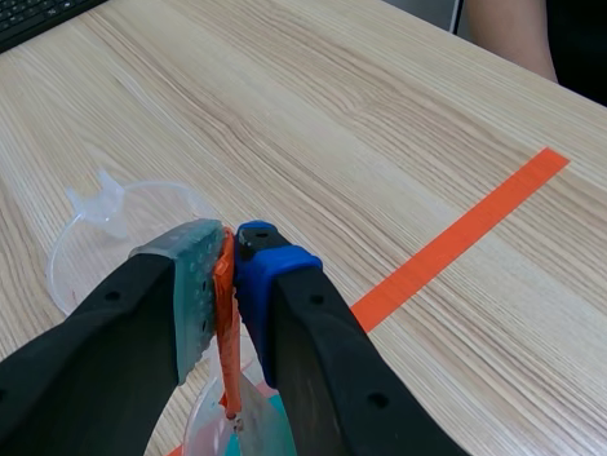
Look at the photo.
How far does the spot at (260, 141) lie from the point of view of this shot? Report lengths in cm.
42.6 cm, roughly.
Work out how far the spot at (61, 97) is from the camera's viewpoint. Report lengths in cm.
49.8 cm.
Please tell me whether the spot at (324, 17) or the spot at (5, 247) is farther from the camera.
The spot at (324, 17), I'd say.
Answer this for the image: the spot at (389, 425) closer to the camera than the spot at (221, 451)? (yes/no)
Yes
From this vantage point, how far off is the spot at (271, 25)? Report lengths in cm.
Roughly 52.2 cm.
